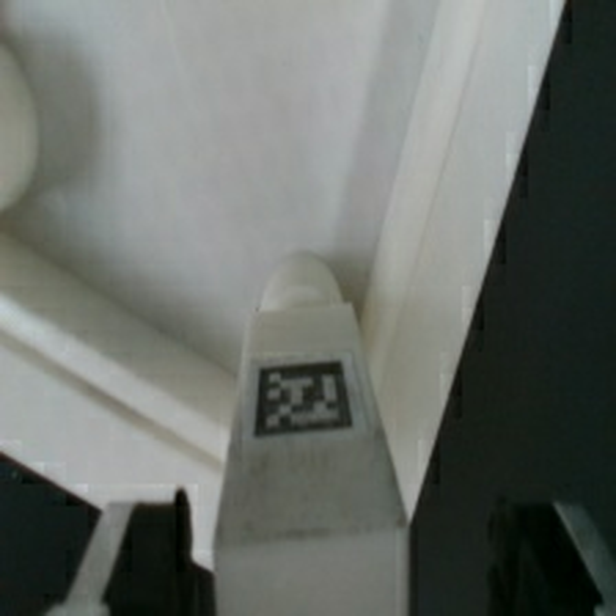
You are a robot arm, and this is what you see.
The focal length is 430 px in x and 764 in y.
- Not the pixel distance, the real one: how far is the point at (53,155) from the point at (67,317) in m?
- approx 0.035 metres
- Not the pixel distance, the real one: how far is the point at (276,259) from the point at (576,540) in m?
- approx 0.105 metres
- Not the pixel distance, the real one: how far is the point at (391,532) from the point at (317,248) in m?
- approx 0.095 metres
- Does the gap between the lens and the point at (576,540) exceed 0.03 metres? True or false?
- True.
